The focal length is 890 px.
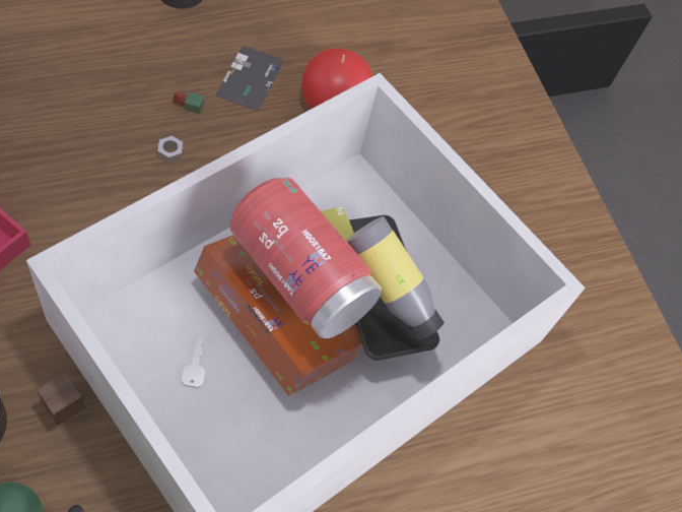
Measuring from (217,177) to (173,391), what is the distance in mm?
208

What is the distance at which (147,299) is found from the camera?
0.880 metres

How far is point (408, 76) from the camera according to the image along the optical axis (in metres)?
1.079

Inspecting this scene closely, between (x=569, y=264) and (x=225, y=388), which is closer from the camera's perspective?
(x=225, y=388)

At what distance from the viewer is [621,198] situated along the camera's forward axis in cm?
223.3

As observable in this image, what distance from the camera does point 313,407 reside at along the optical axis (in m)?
0.849

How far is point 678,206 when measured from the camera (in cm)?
224.5

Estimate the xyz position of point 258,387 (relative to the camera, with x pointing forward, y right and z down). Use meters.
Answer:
(0.851, -0.080, 0.127)

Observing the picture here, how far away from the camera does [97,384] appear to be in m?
0.777

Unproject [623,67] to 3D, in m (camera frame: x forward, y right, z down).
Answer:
(2.460, 0.774, -0.516)

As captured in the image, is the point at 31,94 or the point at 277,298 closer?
the point at 277,298

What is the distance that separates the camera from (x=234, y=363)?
0.860 m

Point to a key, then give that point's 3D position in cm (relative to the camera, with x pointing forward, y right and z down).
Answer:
[194, 368], at (84.8, -14.1, 10.8)

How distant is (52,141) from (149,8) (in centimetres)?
22.7

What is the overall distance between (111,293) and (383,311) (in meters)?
0.271

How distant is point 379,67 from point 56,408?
55.8 centimetres

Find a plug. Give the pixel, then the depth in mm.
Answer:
[190, 102], 995 mm

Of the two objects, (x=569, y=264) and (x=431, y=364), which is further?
(x=569, y=264)

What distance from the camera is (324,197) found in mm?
971
